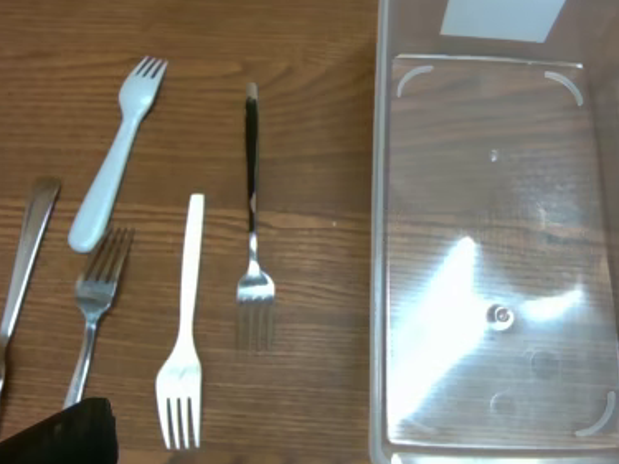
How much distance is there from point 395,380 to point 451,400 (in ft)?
0.13

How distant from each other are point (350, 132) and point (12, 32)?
276mm

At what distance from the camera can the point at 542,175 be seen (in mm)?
380

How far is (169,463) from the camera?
0.34 metres

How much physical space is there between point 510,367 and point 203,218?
23.2 centimetres

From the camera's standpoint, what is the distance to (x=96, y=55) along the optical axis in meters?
0.44

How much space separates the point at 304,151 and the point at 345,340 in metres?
0.14

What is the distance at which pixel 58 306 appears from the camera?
14.73 inches

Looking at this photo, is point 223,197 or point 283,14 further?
point 283,14

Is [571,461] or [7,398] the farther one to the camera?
[7,398]

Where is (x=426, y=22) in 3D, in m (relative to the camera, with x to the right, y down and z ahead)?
(0.086, -0.153, 0.385)

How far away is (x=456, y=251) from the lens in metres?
0.37

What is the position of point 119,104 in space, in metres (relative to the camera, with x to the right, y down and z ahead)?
(-0.138, -0.094, 0.417)

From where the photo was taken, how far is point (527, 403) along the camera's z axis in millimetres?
331

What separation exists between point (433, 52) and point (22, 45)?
0.32 m

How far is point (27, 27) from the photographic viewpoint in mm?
449

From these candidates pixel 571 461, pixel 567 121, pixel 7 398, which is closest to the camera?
pixel 571 461

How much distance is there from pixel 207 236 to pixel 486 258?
194 mm

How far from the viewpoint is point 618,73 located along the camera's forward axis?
37.7cm

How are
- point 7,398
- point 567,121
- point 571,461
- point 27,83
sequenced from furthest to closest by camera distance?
point 27,83
point 567,121
point 7,398
point 571,461

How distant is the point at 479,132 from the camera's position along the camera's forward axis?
394mm

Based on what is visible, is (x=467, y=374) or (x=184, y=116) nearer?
(x=467, y=374)

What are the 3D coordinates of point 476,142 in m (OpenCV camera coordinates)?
(0.126, -0.067, 0.392)
